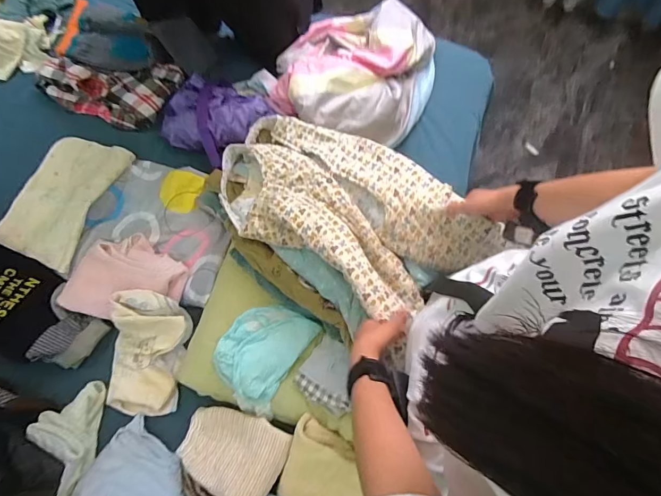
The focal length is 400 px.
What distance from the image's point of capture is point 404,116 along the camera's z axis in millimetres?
955

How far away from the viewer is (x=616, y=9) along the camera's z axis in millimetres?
1624

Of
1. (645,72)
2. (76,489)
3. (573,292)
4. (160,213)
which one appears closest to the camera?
(573,292)

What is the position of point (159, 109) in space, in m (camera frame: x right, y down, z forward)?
(-0.410, -0.336, 0.977)

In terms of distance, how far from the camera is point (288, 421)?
2.471ft

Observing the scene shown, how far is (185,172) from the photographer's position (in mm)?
908

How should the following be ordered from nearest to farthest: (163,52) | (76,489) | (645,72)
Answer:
(76,489)
(163,52)
(645,72)

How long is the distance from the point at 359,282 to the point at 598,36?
1.824m

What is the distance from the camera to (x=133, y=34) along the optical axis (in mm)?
1039

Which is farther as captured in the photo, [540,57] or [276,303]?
[540,57]

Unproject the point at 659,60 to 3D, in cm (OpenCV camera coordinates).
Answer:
(139.1, -79.2, 157.7)

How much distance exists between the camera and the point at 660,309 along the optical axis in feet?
0.608

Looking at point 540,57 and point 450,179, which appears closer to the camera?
point 450,179

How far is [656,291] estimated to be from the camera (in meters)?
0.194

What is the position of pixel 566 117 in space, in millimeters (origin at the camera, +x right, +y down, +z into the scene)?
(953, -525, 1532)

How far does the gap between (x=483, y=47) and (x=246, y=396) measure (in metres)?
1.775

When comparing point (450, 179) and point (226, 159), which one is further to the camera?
point (450, 179)

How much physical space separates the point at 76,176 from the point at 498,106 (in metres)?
1.484

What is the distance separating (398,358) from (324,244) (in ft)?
0.708

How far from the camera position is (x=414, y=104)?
3.229 feet

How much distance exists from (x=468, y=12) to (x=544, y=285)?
6.520 ft

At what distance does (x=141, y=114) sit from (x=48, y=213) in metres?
0.299

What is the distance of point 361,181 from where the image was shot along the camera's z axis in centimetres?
73.6
